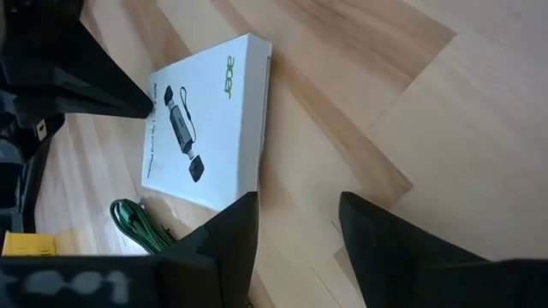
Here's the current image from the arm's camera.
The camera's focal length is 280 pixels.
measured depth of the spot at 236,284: 0.07 m.
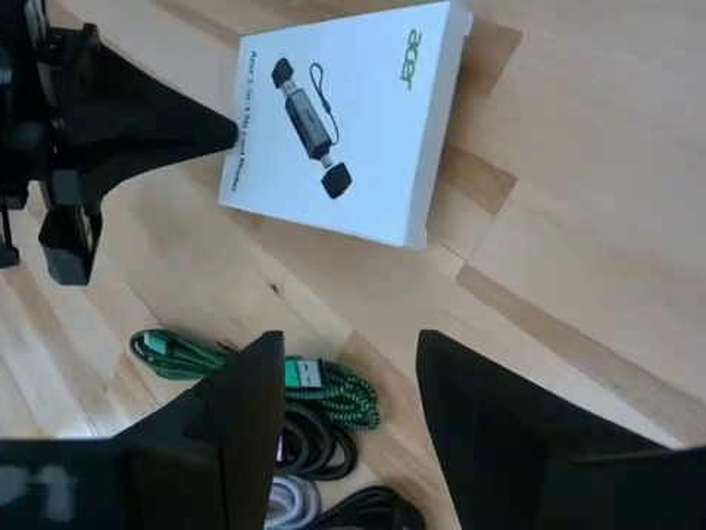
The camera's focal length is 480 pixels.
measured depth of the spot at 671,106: 0.15 m.
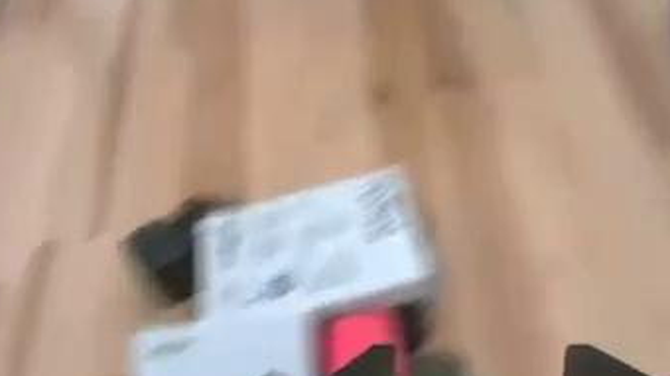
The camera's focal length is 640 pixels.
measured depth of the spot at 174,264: 0.36 m.
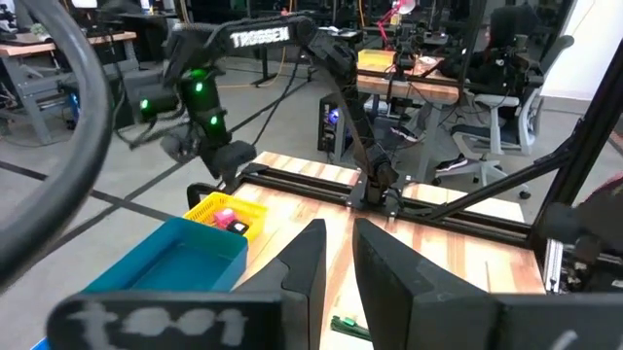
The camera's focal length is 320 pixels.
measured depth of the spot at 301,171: 0.96 m.
